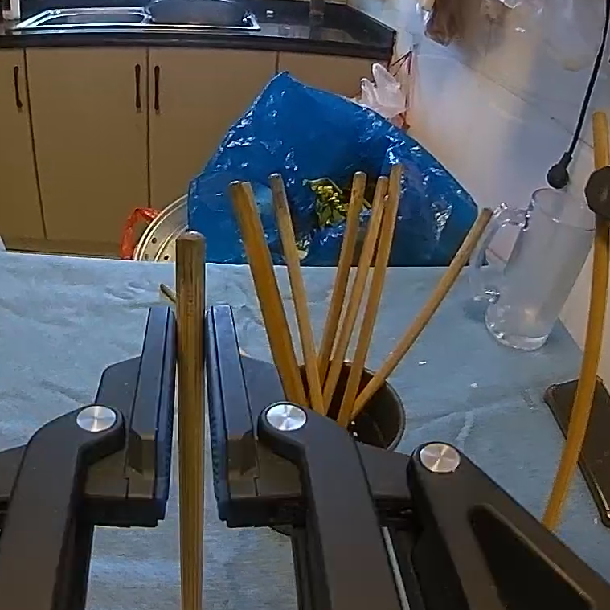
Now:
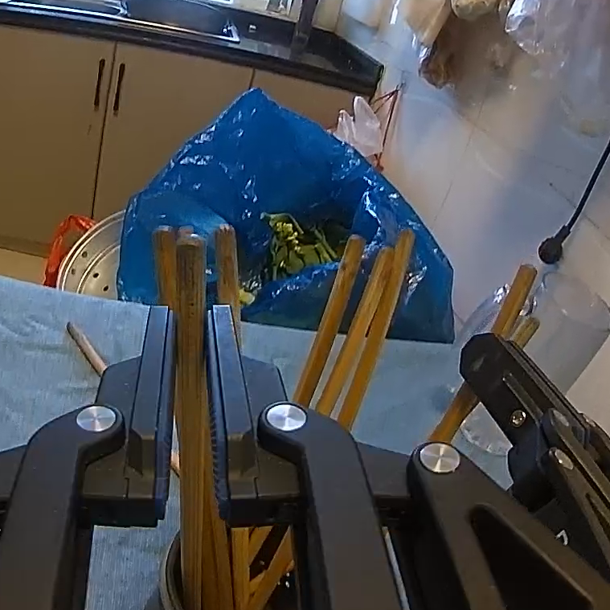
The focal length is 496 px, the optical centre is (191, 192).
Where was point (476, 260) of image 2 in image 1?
[497, 193]
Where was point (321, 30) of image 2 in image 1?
[335, 5]
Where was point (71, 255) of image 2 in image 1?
[141, 244]
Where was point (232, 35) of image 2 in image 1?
[252, 24]
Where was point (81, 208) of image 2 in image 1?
[142, 202]
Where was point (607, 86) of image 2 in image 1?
[582, 24]
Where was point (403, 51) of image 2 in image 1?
[411, 14]
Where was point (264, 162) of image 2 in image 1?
[299, 135]
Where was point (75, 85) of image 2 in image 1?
[116, 92]
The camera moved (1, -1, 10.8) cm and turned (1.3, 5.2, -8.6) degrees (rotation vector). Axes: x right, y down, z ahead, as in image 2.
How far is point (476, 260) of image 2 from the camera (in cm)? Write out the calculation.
Same point in image 1: (497, 193)
Lens distortion: too large to triangulate
Estimated depth ≈ 71.6 cm
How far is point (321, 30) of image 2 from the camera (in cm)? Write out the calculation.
Same point in image 1: (335, 5)
Lens distortion: too large to triangulate
Estimated depth ≈ 168.3 cm
